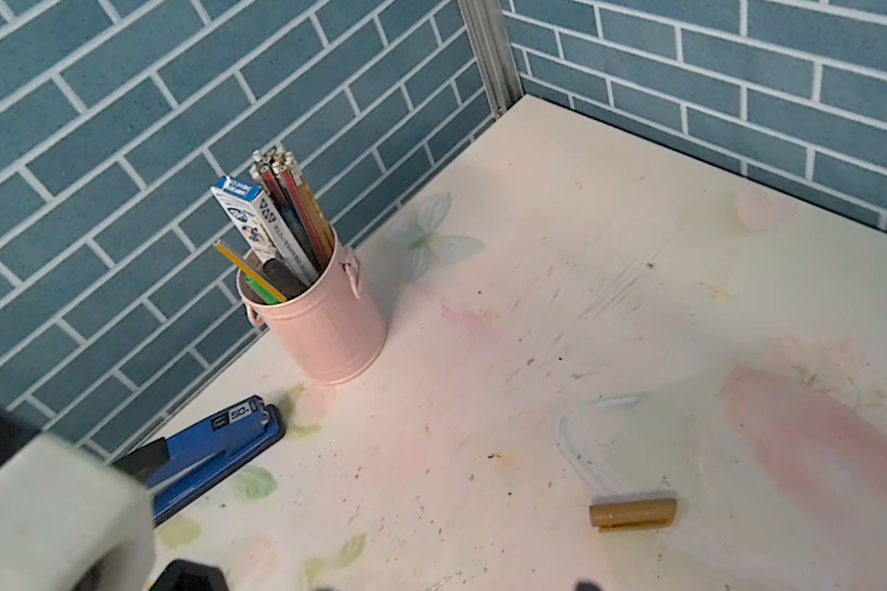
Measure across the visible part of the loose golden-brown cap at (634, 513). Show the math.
Physical size ≈ 5.9 cm
Edge pixels: (589, 518), (678, 509)
Apparent size = √((678 − 589)² + (518 − 509)²) = 89 px
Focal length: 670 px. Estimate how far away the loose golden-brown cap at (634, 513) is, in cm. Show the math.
Distance = focal length × physical size ÷ apparent size = 670 × 5.9 ÷ 89 = 44.4 cm
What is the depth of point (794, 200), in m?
0.584
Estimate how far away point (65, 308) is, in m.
0.600
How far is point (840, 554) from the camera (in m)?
0.413
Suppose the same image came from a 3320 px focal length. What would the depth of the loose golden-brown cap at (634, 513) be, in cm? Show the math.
Distance = focal length × physical size ÷ apparent size = 3320 × 5.9 ÷ 89 = 220.1 cm
